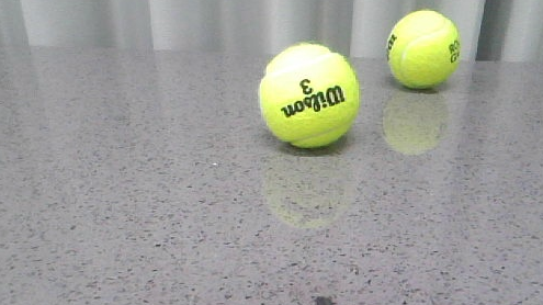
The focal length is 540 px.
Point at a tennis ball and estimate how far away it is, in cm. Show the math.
Position in the image: (309, 89)
Opposite edges: (309, 43), (309, 147)
Span in the image = 147 - 43 = 104 px
Real span ≈ 6.8 cm
Depth = focal length · real span / span in the image = 540 · 6.8 / 104 = 35.3 cm
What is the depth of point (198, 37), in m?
0.638
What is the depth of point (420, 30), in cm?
47.4
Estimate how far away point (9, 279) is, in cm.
23.8
